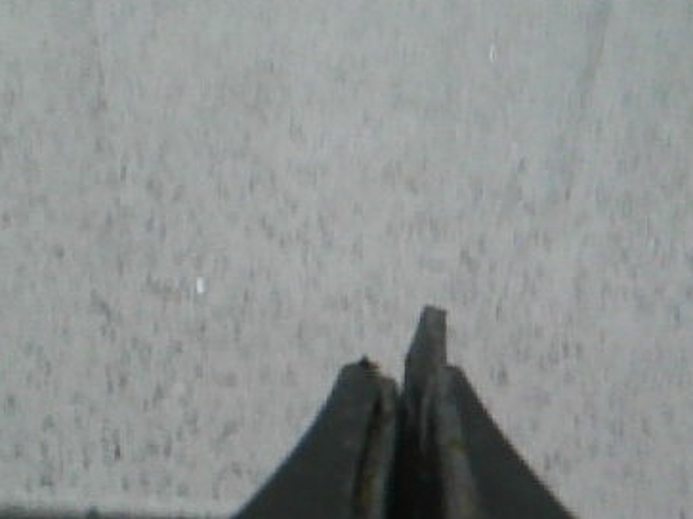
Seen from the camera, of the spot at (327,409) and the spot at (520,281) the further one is the spot at (520,281).
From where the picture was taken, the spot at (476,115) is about 33.1 cm away.
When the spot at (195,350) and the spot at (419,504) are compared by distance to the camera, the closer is the spot at (419,504).
